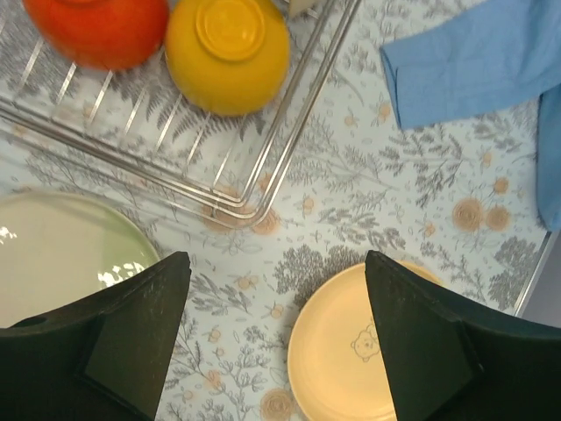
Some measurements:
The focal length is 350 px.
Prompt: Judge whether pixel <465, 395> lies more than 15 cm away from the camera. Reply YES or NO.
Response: NO

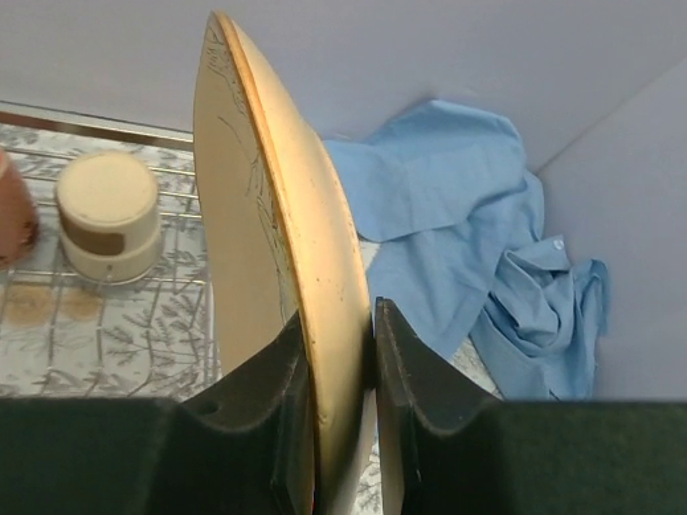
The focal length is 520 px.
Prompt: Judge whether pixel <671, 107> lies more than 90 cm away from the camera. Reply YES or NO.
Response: NO

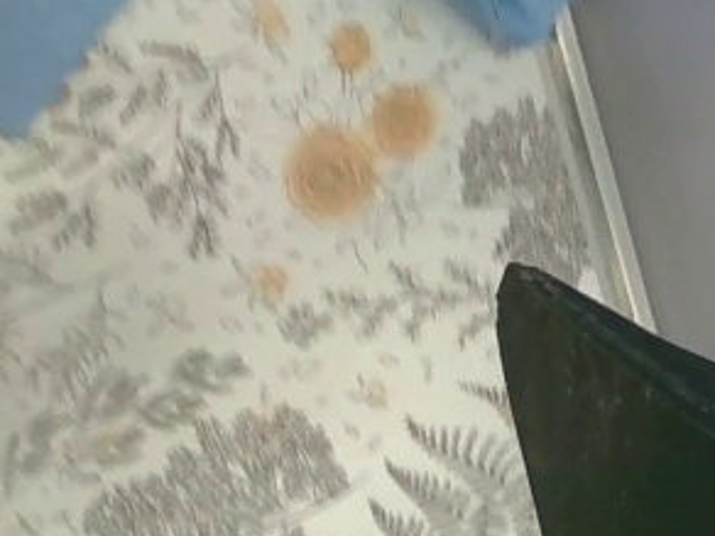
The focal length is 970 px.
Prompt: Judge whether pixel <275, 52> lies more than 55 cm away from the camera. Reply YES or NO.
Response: NO

